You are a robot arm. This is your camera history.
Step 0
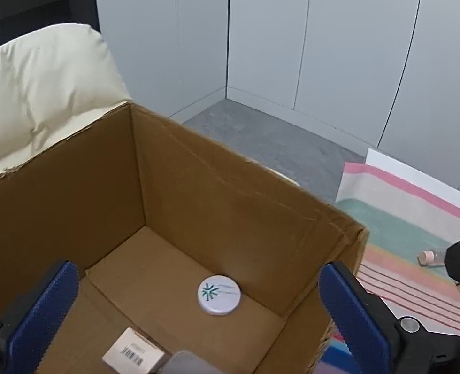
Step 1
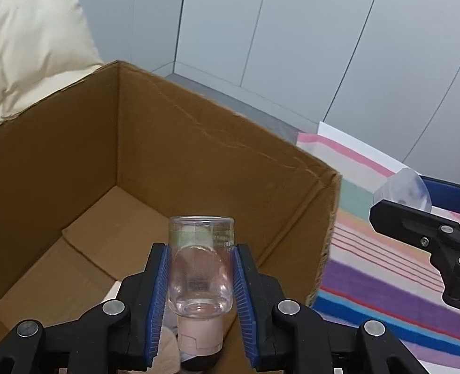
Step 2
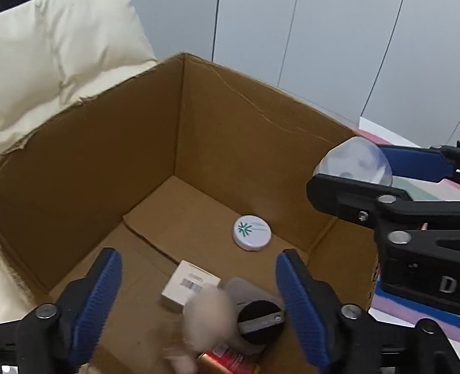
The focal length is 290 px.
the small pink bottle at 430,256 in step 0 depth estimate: 360 mm.
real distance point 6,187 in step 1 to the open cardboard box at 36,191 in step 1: 46 mm.
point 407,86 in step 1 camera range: 1050 mm.
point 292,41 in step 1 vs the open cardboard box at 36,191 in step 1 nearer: The open cardboard box at 36,191 in step 1.
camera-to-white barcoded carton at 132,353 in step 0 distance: 258 mm.
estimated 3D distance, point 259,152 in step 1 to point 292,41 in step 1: 1124 mm.
